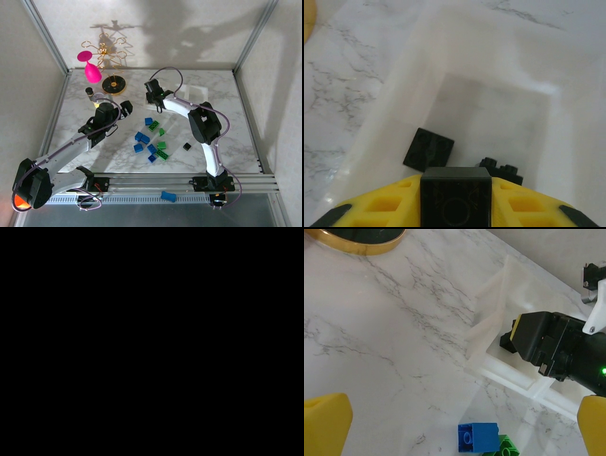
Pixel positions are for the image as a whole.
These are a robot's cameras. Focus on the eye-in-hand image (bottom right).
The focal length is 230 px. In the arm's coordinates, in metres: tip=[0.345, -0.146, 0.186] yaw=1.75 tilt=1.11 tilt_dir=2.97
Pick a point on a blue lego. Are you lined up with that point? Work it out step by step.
Blue lego: at (477, 437)
Where the gripper would land, going straight down: (363, 431)
Error right in the picture ≈ 0.119 m
Error up in the picture ≈ 0.000 m
Picture right, in the arm's axes = (cos(yaw), sin(yaw)) = (cos(1.75), sin(1.75)) = (-0.178, 0.984)
Picture up, in the arm's axes = (-sin(yaw), cos(yaw)) = (-0.984, -0.178)
Move = error right × picture right + error up × picture up = 0.119 × (-0.178, 0.984) + 0.000 × (-0.984, -0.178) = (-0.021, 0.117) m
Target = tip + move = (0.345, -0.146) + (-0.021, 0.117) = (0.324, -0.029) m
Distance to move = √((-0.021)² + 0.117²) = 0.119 m
Lined up (within 0.02 m)? 0.119 ≥ 0.02, so no
